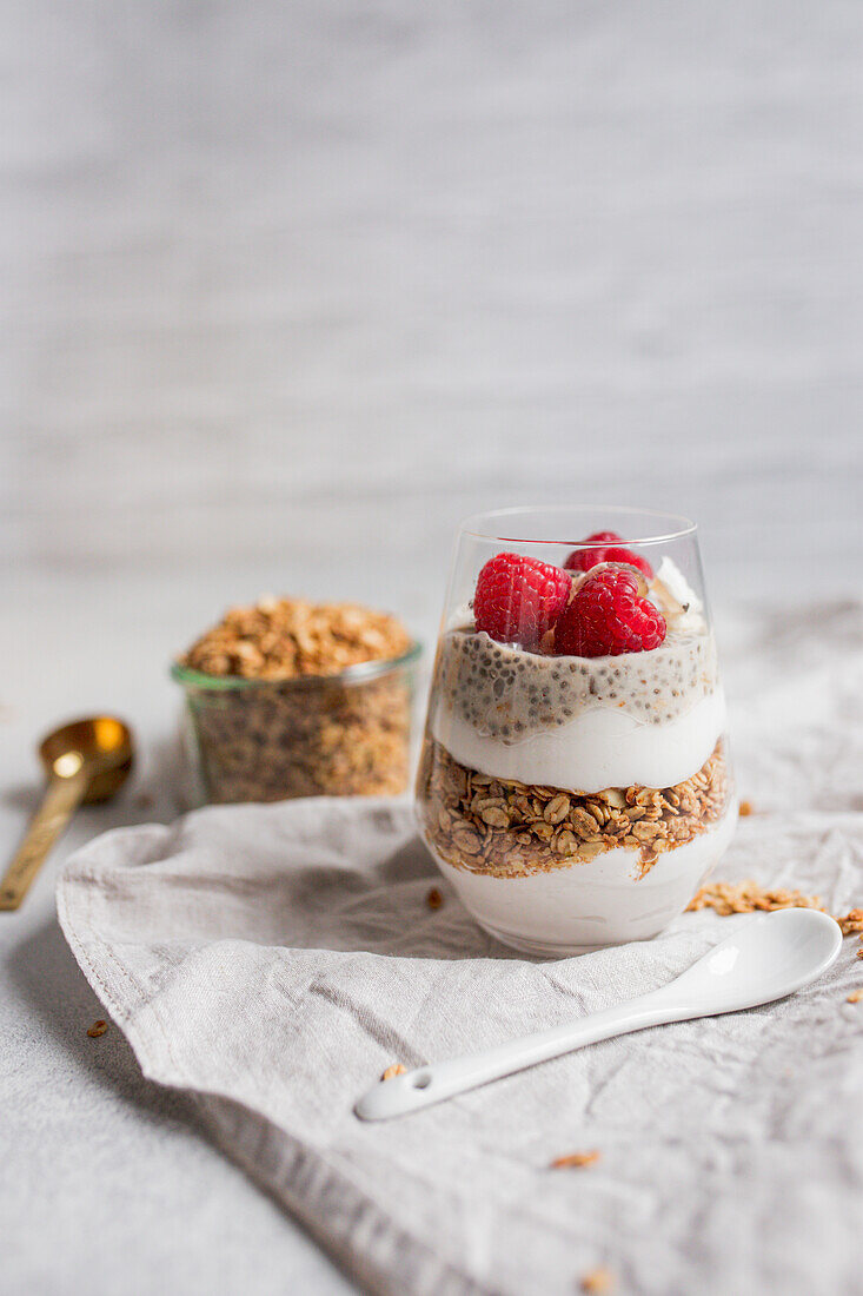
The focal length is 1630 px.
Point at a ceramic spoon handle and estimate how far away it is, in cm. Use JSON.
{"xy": [516, 1055], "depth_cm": 36.3}
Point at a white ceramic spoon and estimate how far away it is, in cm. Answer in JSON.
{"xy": [682, 998], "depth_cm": 38.5}
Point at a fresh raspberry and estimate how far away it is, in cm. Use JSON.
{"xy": [608, 619], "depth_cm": 37.9}
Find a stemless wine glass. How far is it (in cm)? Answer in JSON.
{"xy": [577, 728], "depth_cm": 38.5}
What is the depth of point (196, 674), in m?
0.533
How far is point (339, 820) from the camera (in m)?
0.502
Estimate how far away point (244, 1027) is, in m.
0.382
